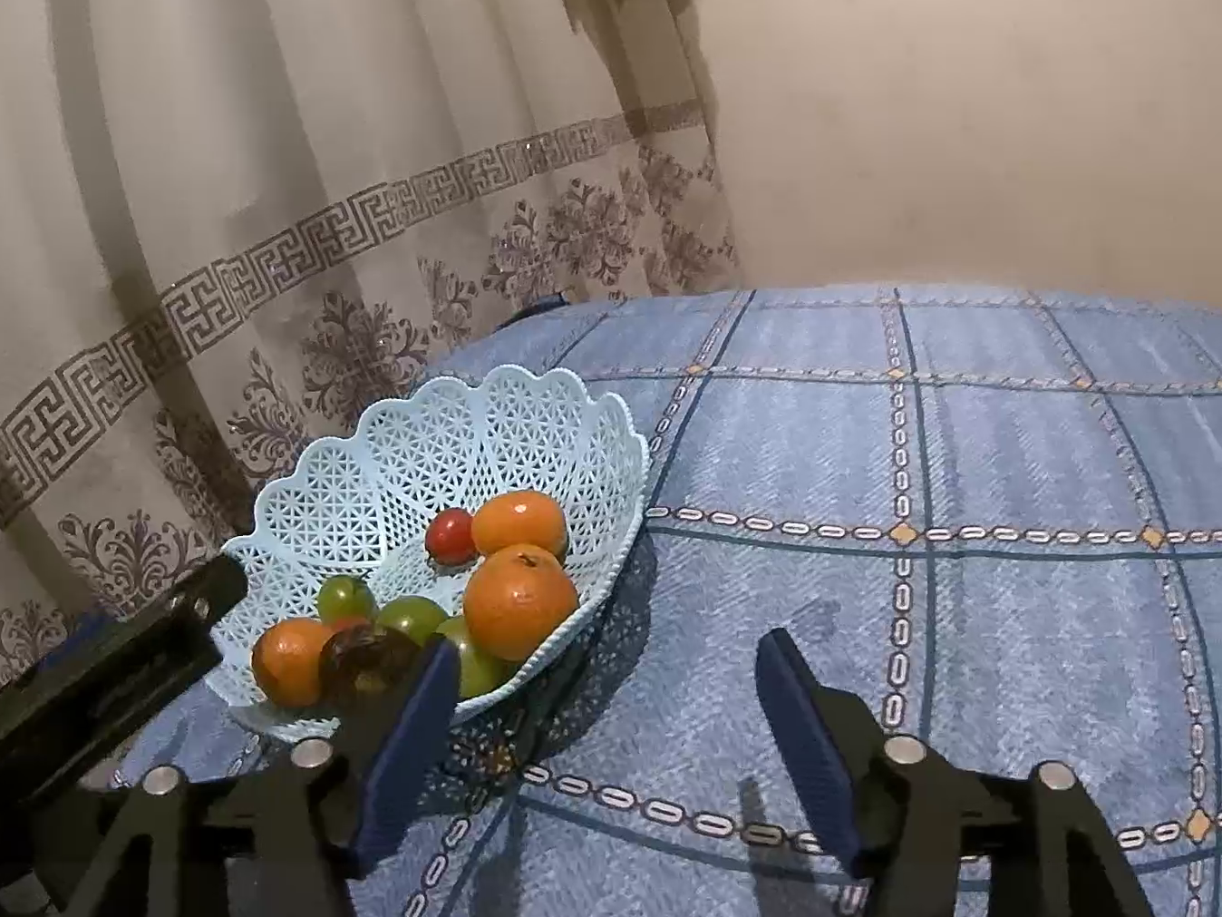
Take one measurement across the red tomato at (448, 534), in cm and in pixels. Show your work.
Real span ~ 2.6 cm
Edge pixels: (445, 510), (453, 565)
Apparent span = sqrt((453 - 445)**2 + (565 - 510)**2) = 56 px
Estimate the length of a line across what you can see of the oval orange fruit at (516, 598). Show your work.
Real span ~ 3.9 cm
Edge pixels: (474, 642), (556, 558)
Apparent span = sqrt((556 - 474)**2 + (642 - 558)**2) = 117 px
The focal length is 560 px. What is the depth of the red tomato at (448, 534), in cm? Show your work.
Depth = focal length * real span / apparent span = 560 * 2.6 / 56 = 26.0 cm
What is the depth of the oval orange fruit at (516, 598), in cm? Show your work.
Depth = focal length * real span / apparent span = 560 * 3.9 / 117 = 18.7 cm
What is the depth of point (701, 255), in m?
1.020
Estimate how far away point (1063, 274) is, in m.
0.725
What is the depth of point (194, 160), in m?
0.250
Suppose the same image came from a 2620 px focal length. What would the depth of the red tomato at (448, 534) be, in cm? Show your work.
Depth = focal length * real span / apparent span = 2620 * 2.6 / 56 = 121.6 cm
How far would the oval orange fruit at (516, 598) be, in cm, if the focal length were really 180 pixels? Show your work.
Depth = focal length * real span / apparent span = 180 * 3.9 / 117 = 6.0 cm
